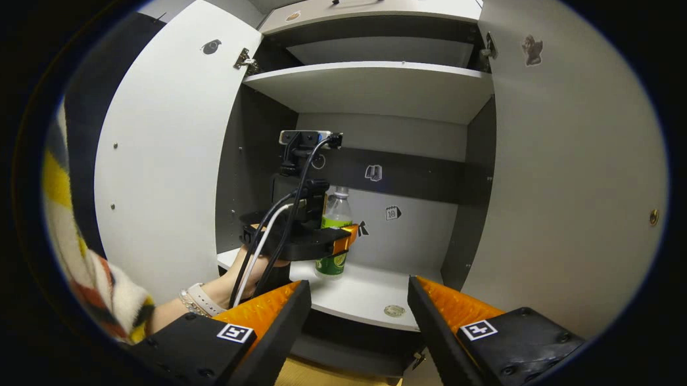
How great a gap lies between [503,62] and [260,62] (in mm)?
489

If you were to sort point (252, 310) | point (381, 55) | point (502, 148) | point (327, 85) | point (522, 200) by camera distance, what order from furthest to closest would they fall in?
point (381, 55)
point (327, 85)
point (502, 148)
point (522, 200)
point (252, 310)

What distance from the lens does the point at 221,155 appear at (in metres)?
0.38

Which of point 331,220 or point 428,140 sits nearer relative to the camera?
point 331,220

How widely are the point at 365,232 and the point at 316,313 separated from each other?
331 mm

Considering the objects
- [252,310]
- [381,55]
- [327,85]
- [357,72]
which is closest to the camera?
[252,310]

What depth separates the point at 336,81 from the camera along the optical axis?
1.164ft

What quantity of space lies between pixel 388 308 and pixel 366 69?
474 mm

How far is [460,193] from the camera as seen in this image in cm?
44.9

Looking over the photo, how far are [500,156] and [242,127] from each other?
0.49m

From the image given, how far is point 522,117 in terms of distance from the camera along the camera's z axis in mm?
142

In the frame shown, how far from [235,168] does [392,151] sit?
0.38 m

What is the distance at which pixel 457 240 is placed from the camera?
39.7 centimetres

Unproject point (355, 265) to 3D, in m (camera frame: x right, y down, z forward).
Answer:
(0.030, 0.210, 0.505)

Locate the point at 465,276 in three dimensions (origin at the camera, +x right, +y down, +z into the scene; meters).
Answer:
(0.192, 0.153, 0.268)

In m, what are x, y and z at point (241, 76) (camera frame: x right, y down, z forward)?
(-0.223, -0.279, 0.345)

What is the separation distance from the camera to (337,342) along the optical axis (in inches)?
16.71

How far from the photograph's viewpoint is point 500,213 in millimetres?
187

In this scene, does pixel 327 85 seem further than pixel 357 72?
Yes

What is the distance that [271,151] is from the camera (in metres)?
0.53

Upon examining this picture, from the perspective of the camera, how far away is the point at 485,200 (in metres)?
0.26

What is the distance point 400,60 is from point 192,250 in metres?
0.72

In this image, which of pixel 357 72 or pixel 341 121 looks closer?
pixel 357 72
